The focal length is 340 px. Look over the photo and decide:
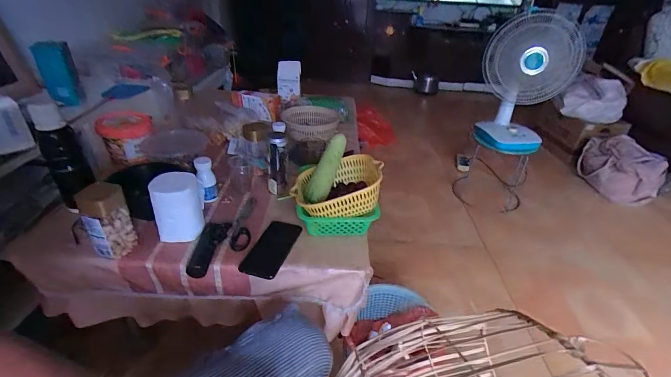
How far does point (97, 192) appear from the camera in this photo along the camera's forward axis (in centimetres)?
60.4

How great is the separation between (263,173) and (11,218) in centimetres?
63.1

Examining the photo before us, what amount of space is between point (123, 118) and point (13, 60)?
52.1 centimetres

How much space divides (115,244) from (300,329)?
411 millimetres

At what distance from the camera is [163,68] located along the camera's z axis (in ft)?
4.487

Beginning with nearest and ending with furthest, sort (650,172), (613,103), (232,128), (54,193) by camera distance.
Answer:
1. (54,193)
2. (232,128)
3. (650,172)
4. (613,103)

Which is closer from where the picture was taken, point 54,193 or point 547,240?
point 54,193

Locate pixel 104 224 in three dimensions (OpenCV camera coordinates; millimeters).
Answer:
(-427, 67, 618)

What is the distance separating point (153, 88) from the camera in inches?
50.48

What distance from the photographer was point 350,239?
2.460 feet

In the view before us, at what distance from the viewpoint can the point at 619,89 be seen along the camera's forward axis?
1.804 meters

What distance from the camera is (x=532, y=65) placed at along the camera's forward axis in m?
1.355

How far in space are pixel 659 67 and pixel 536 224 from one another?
1214 millimetres

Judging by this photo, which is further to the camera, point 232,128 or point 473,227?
point 473,227

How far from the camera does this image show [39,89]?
1126mm

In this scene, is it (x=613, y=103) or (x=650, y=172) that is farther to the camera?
(x=613, y=103)

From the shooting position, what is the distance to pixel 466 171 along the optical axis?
1.860m

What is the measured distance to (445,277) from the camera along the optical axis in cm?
121.9

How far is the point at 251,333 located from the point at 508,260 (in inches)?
45.69

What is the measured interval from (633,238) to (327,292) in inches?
61.55

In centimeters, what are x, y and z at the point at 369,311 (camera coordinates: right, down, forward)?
(9.5, 34.4, 93.7)

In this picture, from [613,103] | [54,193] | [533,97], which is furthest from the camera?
[613,103]

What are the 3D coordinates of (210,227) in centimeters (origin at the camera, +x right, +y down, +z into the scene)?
(-27.3, 8.6, 73.4)
